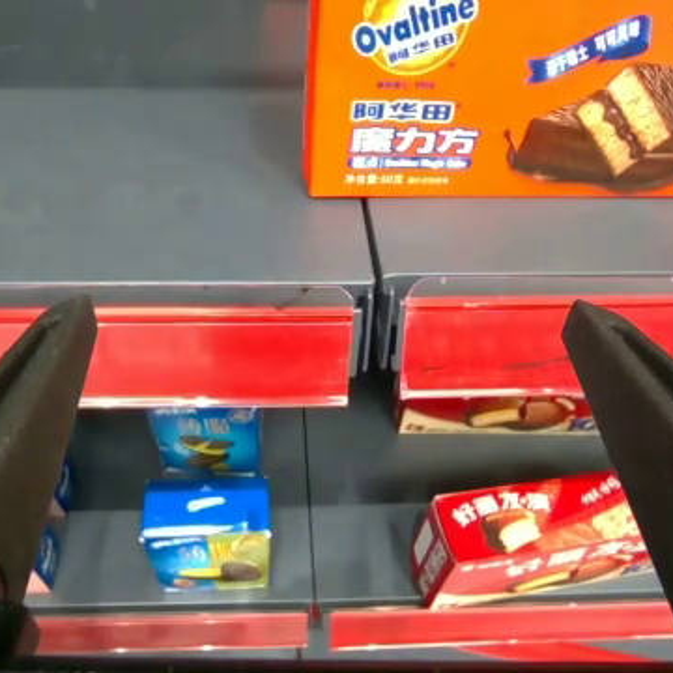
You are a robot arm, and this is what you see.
To grasp the small blue snack box at (x=204, y=520), the gripper must open about 4 in.
Of the small blue snack box at (x=204, y=520) and the orange box at (x=548, y=96), the one nearer the lens is the orange box.
